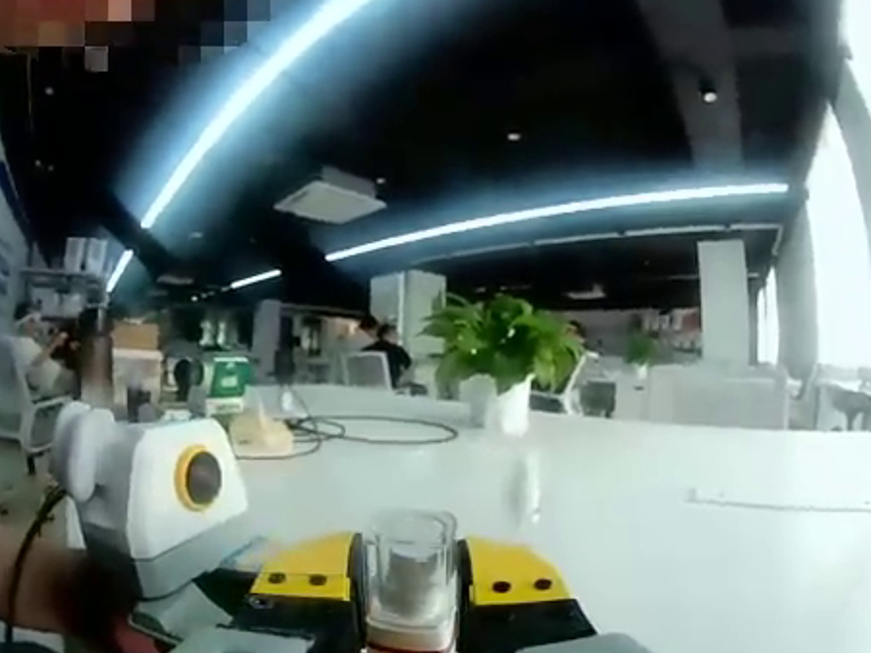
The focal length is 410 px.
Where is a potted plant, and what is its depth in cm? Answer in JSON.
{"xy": [505, 344], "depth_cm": 85.4}
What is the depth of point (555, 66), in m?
2.027
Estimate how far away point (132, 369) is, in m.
0.818
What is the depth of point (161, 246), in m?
4.444
